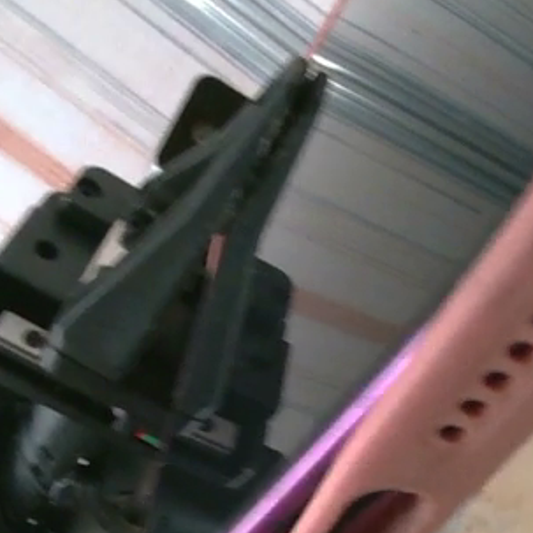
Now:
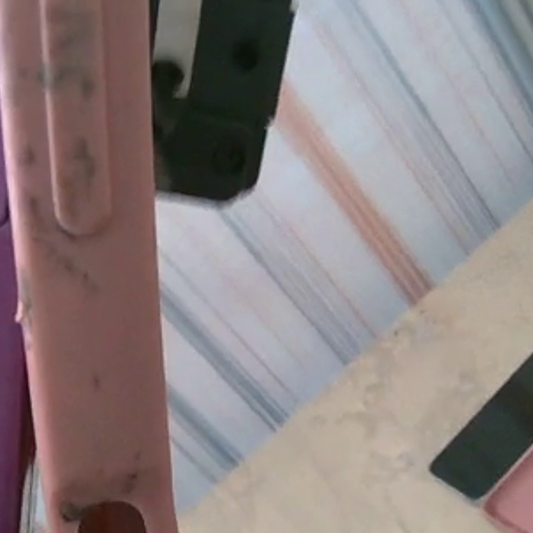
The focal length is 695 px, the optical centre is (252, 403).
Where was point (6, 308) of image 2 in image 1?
moved
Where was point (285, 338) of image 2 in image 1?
out of view
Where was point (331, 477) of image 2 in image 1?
out of view
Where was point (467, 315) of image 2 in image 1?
out of view
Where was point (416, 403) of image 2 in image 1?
out of view
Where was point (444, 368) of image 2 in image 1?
out of view
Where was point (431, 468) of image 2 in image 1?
out of view
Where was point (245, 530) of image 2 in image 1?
out of view
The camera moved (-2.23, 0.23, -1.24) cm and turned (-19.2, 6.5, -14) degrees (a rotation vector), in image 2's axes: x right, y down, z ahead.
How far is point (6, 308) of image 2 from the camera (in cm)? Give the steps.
Match in image 1: it moved, so can't triangulate
Depth ≈ 7.2 cm
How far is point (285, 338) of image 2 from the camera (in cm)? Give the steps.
Match in image 1: out of view, so can't triangulate
Depth ≈ 79.7 cm
